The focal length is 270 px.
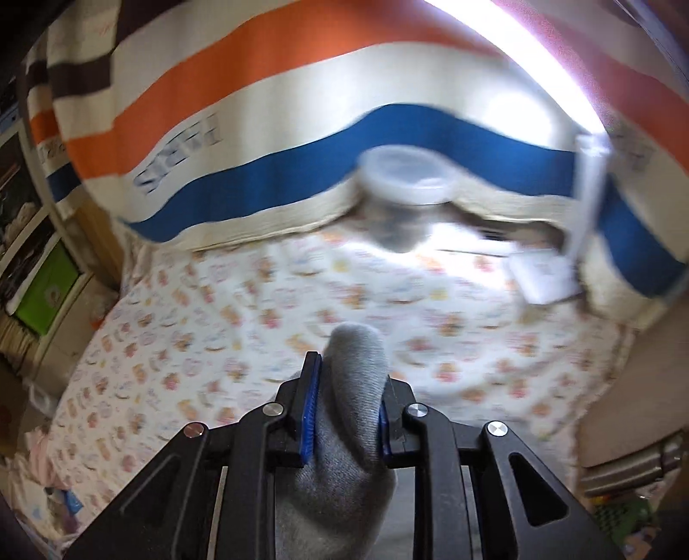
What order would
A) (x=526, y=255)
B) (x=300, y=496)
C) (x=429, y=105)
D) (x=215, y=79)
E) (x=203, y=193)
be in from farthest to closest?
(x=526, y=255) > (x=203, y=193) > (x=429, y=105) > (x=215, y=79) > (x=300, y=496)

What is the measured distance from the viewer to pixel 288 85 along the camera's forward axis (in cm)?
17.7

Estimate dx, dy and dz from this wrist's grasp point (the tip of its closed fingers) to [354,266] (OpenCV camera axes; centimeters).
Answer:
(1.3, -6.6, 21.8)

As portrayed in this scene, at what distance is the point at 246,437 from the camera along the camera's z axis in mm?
64

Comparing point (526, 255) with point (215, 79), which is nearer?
point (215, 79)

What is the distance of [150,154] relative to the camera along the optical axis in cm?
21.5

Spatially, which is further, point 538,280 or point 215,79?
point 538,280

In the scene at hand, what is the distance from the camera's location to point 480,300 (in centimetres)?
32.1

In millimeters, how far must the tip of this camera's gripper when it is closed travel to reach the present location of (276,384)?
266

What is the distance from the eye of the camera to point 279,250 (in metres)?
0.359

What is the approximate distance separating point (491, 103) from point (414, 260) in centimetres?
22.2

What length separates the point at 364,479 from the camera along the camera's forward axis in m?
0.072

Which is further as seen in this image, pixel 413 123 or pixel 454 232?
pixel 454 232

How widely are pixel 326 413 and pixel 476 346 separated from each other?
12.66 inches

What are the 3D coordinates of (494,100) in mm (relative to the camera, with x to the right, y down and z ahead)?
(139, -174, 166)

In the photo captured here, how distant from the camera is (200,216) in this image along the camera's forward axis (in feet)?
1.027

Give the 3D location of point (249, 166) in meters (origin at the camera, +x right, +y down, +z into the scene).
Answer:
(-0.101, -0.131, 0.247)

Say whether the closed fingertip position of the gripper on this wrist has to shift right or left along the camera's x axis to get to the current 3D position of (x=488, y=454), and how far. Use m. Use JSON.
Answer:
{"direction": "right", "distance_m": 0.040}

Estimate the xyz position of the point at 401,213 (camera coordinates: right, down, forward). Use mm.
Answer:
(64, -85, 278)

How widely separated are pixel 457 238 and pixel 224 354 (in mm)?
390

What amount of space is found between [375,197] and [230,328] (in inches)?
11.75

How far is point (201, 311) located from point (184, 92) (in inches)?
13.52

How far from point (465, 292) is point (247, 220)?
0.981 ft

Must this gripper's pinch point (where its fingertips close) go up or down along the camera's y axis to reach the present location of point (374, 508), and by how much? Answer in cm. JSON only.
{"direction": "down", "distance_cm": 3.9}

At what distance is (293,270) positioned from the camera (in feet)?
1.209

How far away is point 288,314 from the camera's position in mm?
386

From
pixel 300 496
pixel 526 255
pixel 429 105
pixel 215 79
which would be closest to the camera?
pixel 300 496
